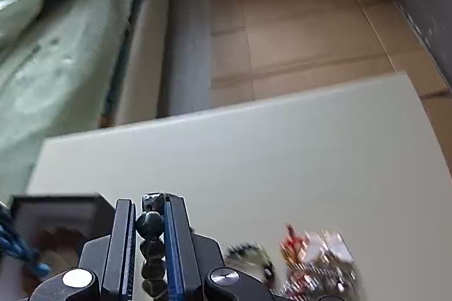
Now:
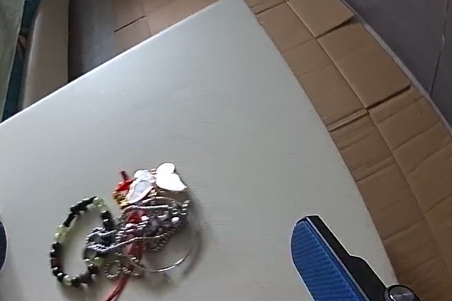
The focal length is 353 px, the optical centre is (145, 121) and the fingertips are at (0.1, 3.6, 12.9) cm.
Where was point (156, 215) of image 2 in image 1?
[324, 279]
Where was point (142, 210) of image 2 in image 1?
[312, 272]
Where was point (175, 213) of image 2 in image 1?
[341, 281]
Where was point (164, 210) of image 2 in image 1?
[332, 276]
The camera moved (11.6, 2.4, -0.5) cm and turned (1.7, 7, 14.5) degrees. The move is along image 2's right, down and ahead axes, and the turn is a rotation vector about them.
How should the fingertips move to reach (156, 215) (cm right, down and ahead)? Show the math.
Match in image 1: (324, 279)
Lens distortion: too large to triangulate
Depth by eye ≈ 22.1 cm
Right of the camera = (x - centre x) · depth / focal length = (156 - 145) · 22.1 / 353 = 0.7 cm
Down from the camera = (y - centre y) · depth / focal length = (215 - 121) · 22.1 / 353 = 5.9 cm
Offset = (right, down, depth) - fingertips = (0.7, 5.9, 22.1) - (0.1, 3.6, 12.9) = (0.6, 2.3, 9.2) cm
Would closing now pinch that exact spot? no
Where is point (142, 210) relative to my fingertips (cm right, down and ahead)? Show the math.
Match in image 1: (312, 272)
Lens distortion: too large to triangulate
Depth by eye ≈ 22.8 cm
Right of the camera ≈ -0.2 cm
Down from the camera ≈ 5.9 cm
Offset = (right, down, depth) - fingertips = (-0.2, 5.9, 22.8) - (0.1, 3.6, 12.9) = (-0.3, 2.3, 9.9) cm
Would closing now pinch that exact spot? no
